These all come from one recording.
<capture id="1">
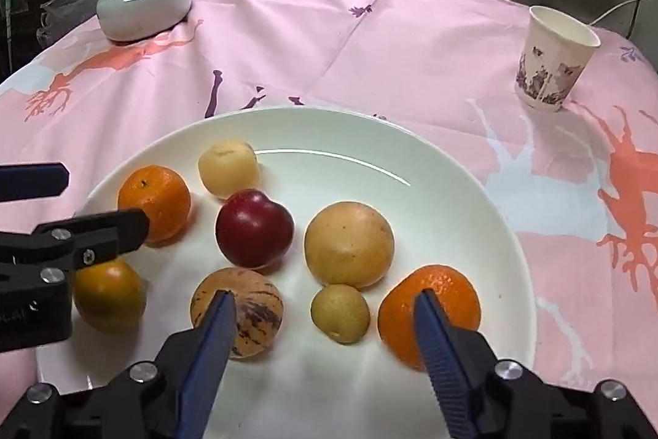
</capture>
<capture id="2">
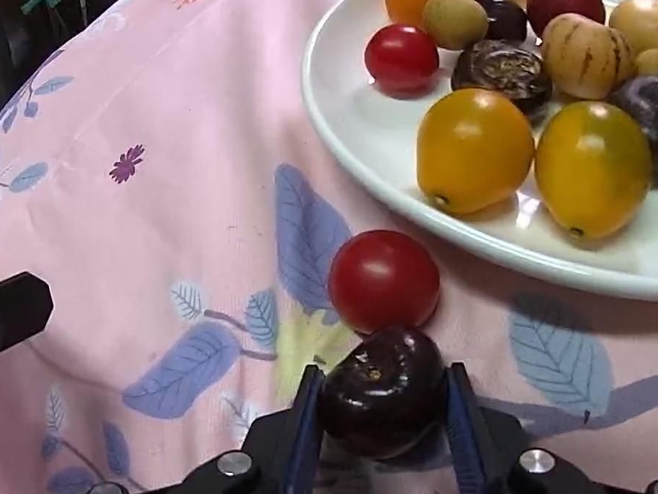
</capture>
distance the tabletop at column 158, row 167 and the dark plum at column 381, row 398 I'd say 17.8 centimeters.
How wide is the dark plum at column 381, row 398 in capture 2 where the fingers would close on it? 3.4 centimeters
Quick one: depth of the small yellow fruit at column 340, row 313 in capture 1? About 16.2 centimeters.
